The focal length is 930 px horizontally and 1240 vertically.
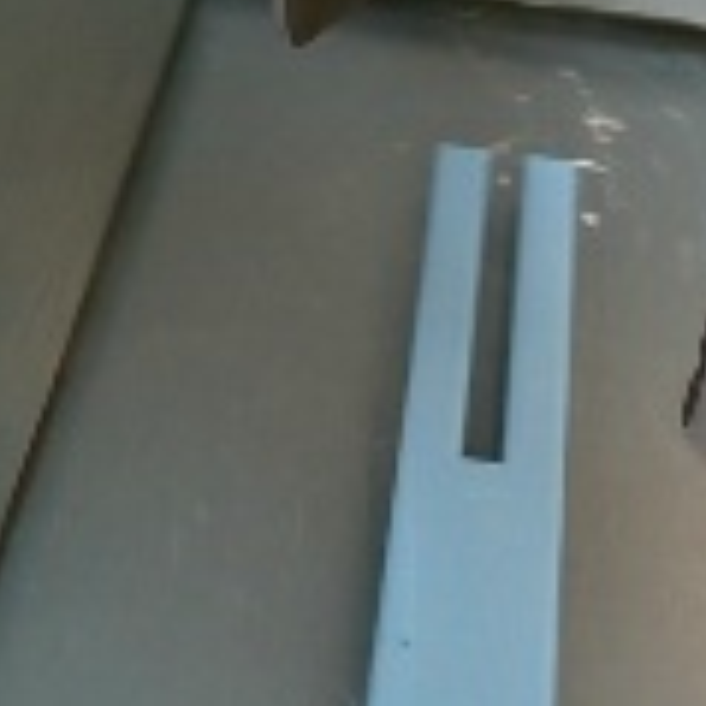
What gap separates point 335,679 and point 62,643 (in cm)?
6.4

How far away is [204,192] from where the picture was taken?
0.278 metres

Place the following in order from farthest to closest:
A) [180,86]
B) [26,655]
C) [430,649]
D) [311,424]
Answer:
[180,86], [311,424], [26,655], [430,649]

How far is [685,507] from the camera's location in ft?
0.741

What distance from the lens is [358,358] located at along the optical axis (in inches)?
9.87

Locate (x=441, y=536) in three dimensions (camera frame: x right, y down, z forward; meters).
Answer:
(0.021, 0.031, 0.211)

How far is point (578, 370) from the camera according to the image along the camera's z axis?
245mm

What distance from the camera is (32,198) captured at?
0.249 metres

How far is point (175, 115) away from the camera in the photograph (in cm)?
29.2

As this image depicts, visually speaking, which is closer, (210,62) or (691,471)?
(691,471)

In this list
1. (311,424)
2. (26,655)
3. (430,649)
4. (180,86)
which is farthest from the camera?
(180,86)

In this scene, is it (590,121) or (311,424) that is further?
(590,121)

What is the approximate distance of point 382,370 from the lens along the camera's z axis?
249mm

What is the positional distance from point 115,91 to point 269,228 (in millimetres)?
53

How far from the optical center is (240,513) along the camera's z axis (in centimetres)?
23.3

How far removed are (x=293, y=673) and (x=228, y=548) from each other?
0.029m

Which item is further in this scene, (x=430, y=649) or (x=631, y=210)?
(x=631, y=210)

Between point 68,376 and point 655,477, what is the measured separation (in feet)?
0.507

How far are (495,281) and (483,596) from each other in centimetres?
7.9

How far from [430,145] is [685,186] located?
0.077 m

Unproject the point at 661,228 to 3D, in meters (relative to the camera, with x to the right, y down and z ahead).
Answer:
(0.090, -0.027, 0.264)

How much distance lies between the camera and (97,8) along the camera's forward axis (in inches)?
10.87

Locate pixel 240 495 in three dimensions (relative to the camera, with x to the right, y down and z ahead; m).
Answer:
(-0.027, 0.027, 0.236)
